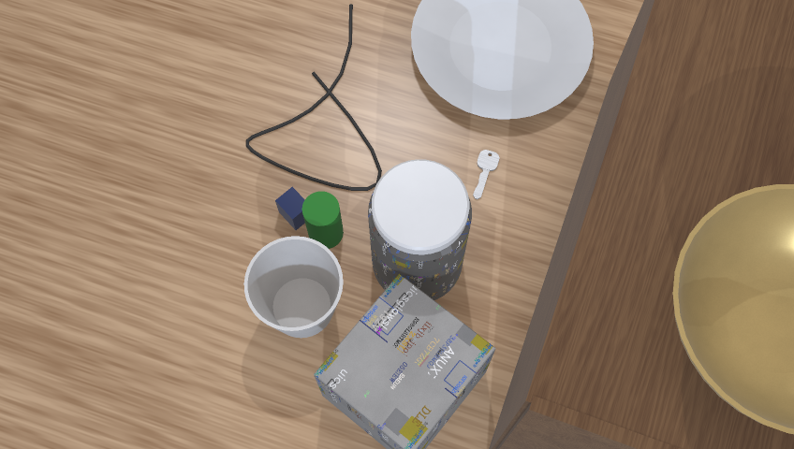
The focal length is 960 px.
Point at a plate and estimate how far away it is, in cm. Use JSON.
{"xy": [502, 53], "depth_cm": 98.0}
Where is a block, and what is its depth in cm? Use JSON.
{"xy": [291, 208], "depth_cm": 89.3}
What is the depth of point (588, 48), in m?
0.965
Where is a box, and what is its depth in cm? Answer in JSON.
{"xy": [404, 368], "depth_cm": 77.3}
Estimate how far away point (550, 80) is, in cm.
96.3
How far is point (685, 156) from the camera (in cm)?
63.8
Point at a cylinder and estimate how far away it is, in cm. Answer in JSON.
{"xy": [323, 218], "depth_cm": 85.5}
